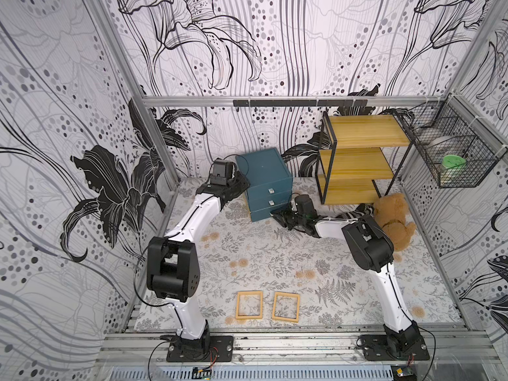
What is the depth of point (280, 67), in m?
0.866
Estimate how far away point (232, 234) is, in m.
1.025
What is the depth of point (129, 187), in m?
0.891
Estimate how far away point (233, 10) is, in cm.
73.5
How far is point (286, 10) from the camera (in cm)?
73.7
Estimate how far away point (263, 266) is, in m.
0.932
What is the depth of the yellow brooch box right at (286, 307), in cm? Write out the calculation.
Edge pixels: (273, 307), (300, 307)
True span ≈ 9.3 cm
Apparent span = 300 − 273 = 27 px
Focal length ≈ 240 px
Depth = focal length × true span / apparent span = 240 × 9.3 / 27 = 82.7 cm
